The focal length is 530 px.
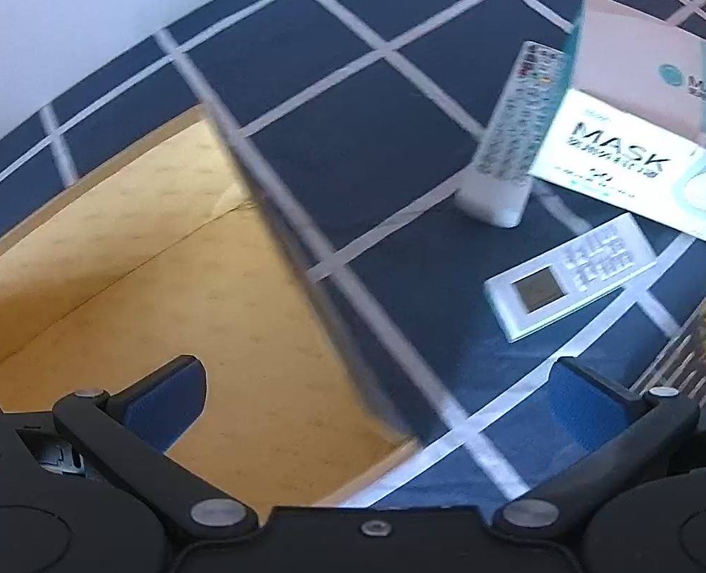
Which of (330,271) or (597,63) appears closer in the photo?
(597,63)

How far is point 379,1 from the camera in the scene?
0.486 m

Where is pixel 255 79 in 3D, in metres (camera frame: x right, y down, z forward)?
(-0.093, -0.193, 0.471)

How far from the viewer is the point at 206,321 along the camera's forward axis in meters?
0.385

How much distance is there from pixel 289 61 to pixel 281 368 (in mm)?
289

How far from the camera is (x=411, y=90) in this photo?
440 millimetres

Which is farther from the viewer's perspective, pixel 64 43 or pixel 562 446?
pixel 64 43

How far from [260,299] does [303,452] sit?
0.114 metres

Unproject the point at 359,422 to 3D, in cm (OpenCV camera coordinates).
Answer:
(0.4, 9.0, 34.7)

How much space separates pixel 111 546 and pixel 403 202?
368 mm

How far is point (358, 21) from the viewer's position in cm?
48.0

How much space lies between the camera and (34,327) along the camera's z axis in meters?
0.395

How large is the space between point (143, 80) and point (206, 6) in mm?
116

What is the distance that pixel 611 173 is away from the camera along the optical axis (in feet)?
1.058

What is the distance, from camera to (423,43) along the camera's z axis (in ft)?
1.502

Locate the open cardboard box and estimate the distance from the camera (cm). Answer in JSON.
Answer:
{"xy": [133, 301], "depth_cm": 40.0}

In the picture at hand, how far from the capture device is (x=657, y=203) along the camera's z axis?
1.084 ft
